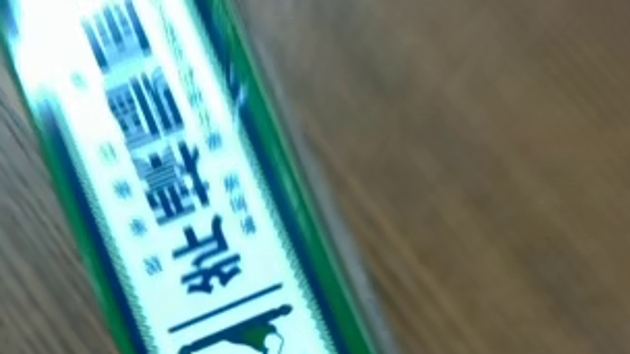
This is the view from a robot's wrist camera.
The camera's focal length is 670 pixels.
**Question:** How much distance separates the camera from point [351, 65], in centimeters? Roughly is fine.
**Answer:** About 12 centimeters.

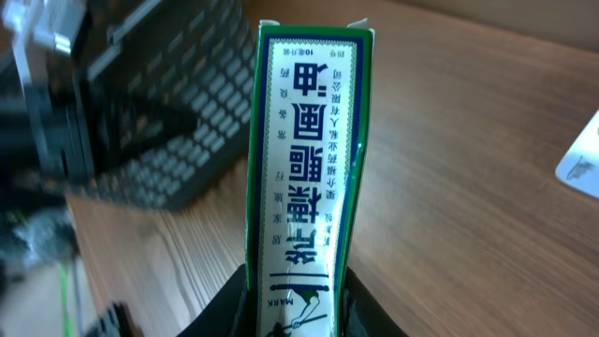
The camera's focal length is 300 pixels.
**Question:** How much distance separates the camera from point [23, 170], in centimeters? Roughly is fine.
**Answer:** About 21 centimeters.

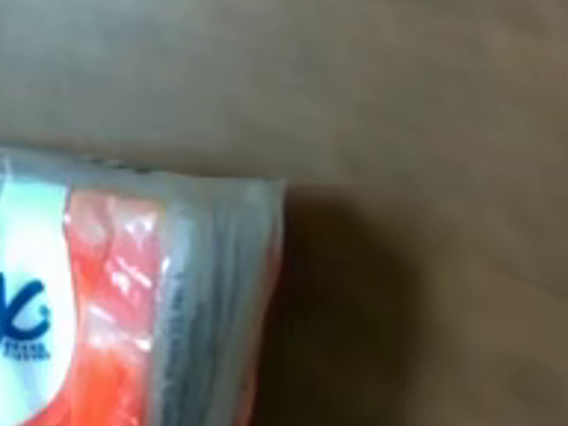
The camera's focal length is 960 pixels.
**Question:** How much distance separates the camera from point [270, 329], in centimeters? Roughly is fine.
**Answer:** About 10 centimeters.

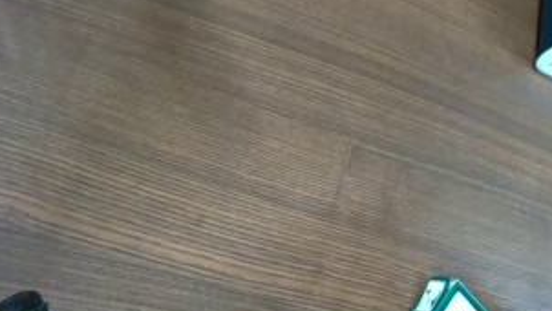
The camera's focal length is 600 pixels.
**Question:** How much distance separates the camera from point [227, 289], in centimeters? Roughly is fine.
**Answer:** About 33 centimeters.

